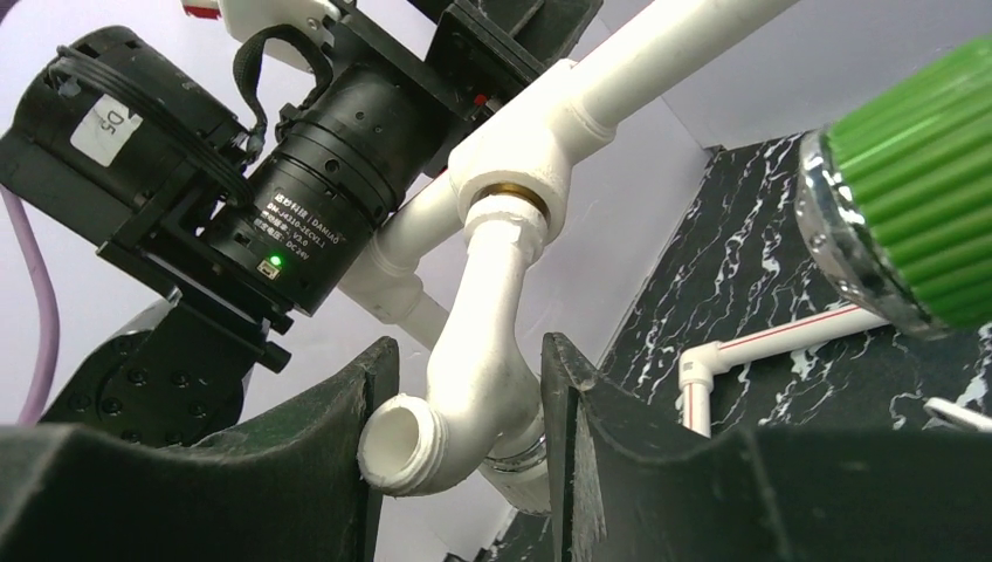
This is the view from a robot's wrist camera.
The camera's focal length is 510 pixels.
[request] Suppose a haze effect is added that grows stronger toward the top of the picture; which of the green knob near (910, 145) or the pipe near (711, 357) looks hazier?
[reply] the green knob
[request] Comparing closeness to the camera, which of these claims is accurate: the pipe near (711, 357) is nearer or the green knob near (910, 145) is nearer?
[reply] the green knob is nearer
